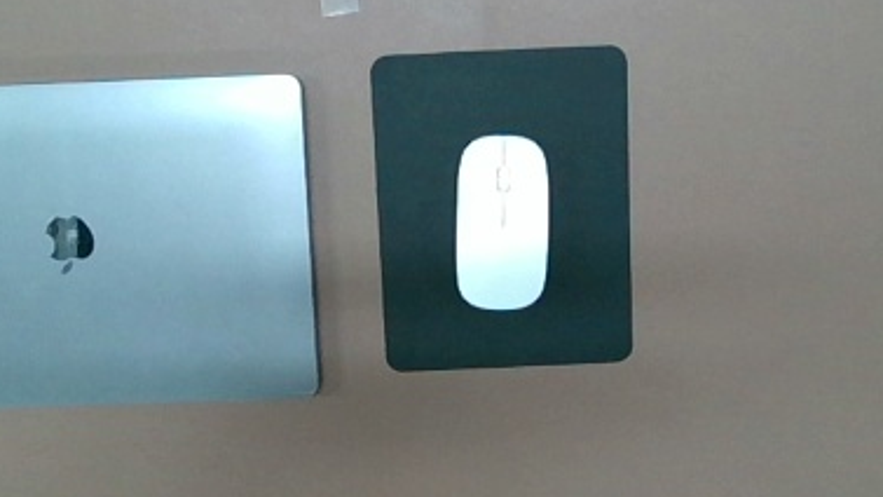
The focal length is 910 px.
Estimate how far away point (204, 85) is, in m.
0.574
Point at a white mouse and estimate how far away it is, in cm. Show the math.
Position in the image: (504, 167)
Endpoints: (503, 137), (503, 310)
Size in pixels = 310 − 137 = 173 px
True size ≈ 11.4 cm
Distance from the camera = focal length × true size / size in pixels = 910 × 11.4 / 173 = 60.0 cm
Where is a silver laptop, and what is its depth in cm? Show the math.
Position in the image: (55, 242)
Endpoints: (66, 85), (79, 401)
Size in pixels = √((79 − 66)² + (401 − 85)²) = 316 px
True size ≈ 20.8 cm
Distance from the camera = focal length × true size / size in pixels = 910 × 20.8 / 316 = 59.9 cm
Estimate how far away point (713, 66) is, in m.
0.580
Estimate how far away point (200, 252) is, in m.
0.586
